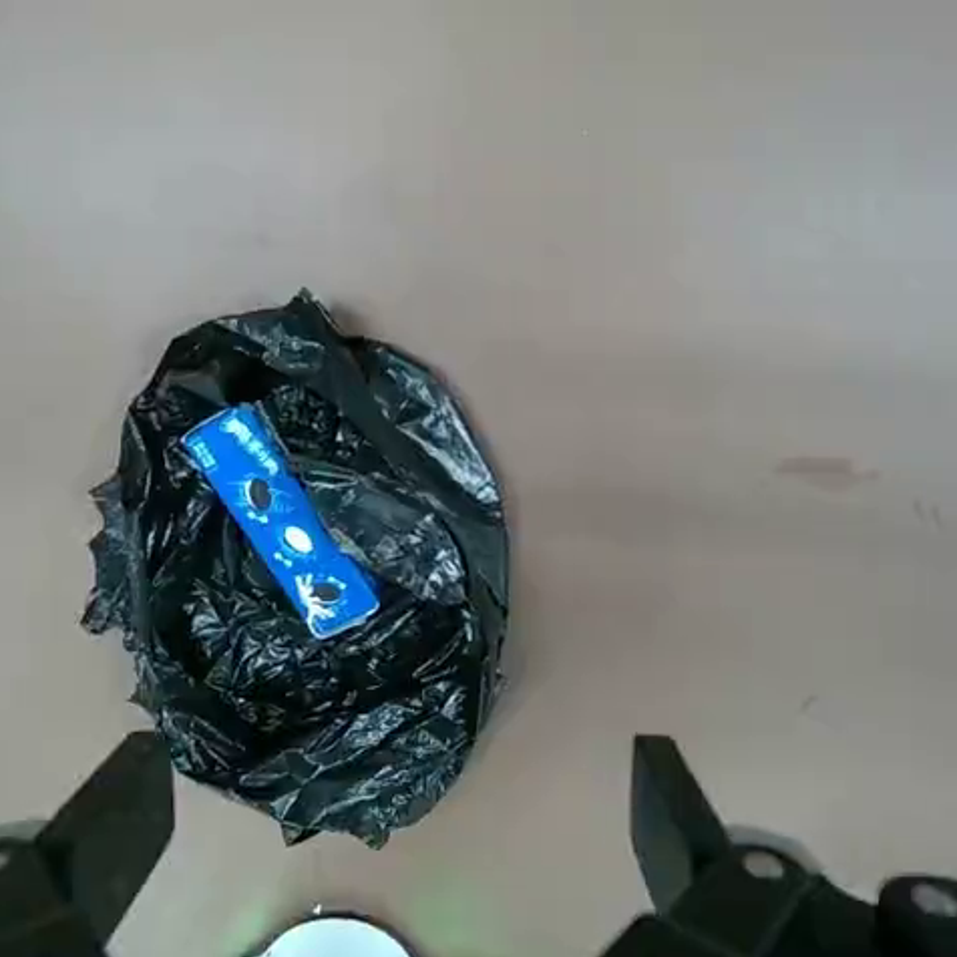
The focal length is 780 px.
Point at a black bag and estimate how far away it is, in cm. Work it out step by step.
Pixel: (348, 732)
Endpoints: (179, 768), (432, 376)
Span in pixels = √((432 − 179)² + (768 − 376)²) = 467 px
Actual span ≈ 35.9 cm
Depth = focal length × actual span ÷ span in pixels = 780 × 35.9 ÷ 467 = 60.0 cm
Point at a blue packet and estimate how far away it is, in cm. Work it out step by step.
Pixel: (232, 447)
Endpoints: (211, 416), (353, 624)
Span in pixels = √((353 − 211)² + (624 − 416)²) = 252 px
Actual span ≈ 17.7 cm
Depth = focal length × actual span ÷ span in pixels = 780 × 17.7 ÷ 252 = 54.8 cm
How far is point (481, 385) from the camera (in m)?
0.582
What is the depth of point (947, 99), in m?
0.530
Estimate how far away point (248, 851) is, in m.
0.698
